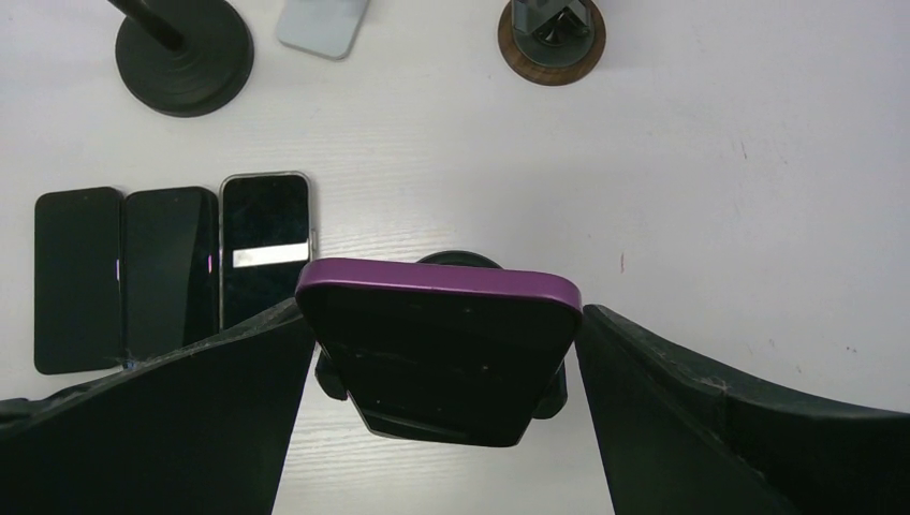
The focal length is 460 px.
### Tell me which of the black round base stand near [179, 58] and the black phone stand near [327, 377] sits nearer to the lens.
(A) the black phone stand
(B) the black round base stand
A

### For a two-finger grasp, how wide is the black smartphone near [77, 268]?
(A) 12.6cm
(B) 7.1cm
B

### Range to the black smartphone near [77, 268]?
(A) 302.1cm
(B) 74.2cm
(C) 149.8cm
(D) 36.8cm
D

